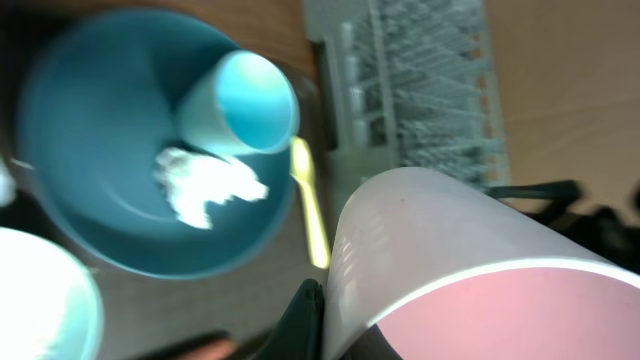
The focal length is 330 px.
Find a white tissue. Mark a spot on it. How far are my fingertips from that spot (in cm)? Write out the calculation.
Where the fingertips would meet: pixel (319, 295), depth ≈ 9.5 cm
White tissue: pixel (201, 179), depth ≈ 26.3 cm
Ahead = object depth − fingertip depth = 26.3 − 9.5 = 16.8 cm
Right of the fingertips ≈ -9.7 cm
Down from the fingertips ≈ -3.5 cm
Distance = √(ahead² + right² + down²) = √(16.8² + (-9.7)² + (-3.5)²) = 19.7 cm
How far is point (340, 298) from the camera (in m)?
0.077
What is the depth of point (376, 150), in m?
0.382
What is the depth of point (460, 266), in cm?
6.2
